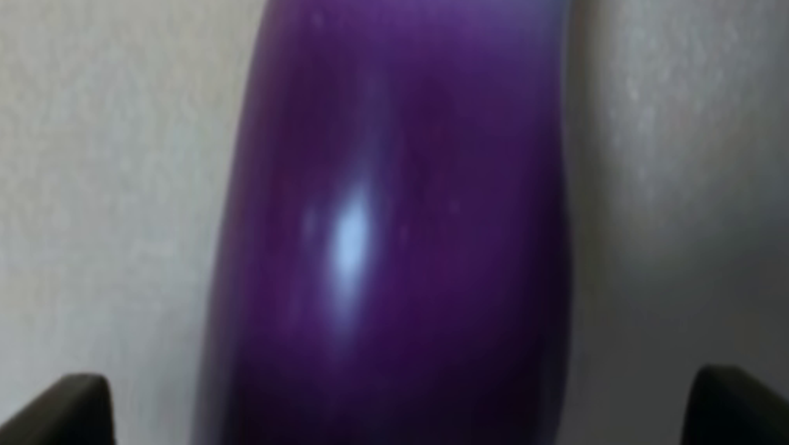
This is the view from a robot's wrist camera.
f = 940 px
1. Locate an eggplant and estimate the distance from the camera (meters). Write N/A for anything that's not in the picture.
x=399, y=231, 0.11 metres
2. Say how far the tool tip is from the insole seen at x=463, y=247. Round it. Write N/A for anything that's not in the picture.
N/A
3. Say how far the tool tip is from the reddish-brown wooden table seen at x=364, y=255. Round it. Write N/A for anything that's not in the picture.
N/A
